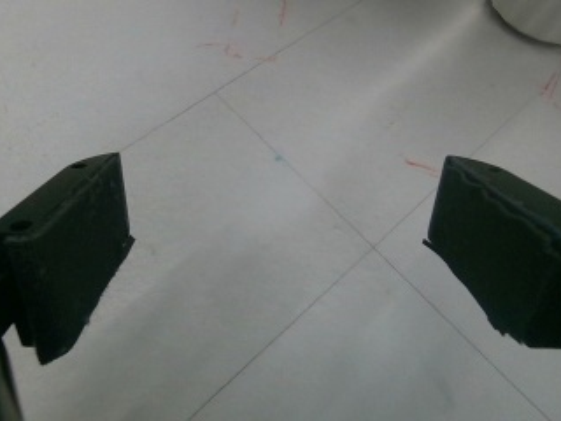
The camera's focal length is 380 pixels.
Q1. How far from the camera would you say the spot at x=130, y=393 is?
A1. Around 11 cm

Q2. How far from the camera would you say the spot at x=393, y=244 is?
A2. Around 14 cm

Q3. How far from the camera would you say the spot at x=414, y=139 is?
A3. Around 16 cm

Q4. How far from the camera would you say the spot at x=360, y=171 is?
A4. Around 15 cm

Q5. How far from the camera would you say the spot at x=405, y=21 is?
A5. Around 19 cm

Q6. How far from the camera would you say the spot at x=158, y=299 is?
A6. Around 13 cm

Q7. Distance of the spot at x=234, y=76 from the lens?
A7. Around 17 cm

Q8. What's the straight distance from the spot at x=414, y=139 over to the spot at x=405, y=21?
A8. Around 7 cm

